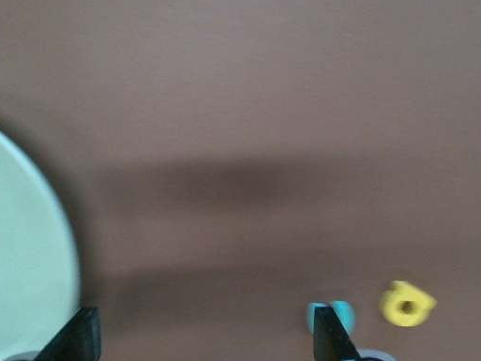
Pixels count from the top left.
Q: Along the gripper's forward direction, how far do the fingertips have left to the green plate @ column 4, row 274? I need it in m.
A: 0.050m
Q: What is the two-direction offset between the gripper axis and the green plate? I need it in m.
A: Left by 0.124m, up by 0.000m
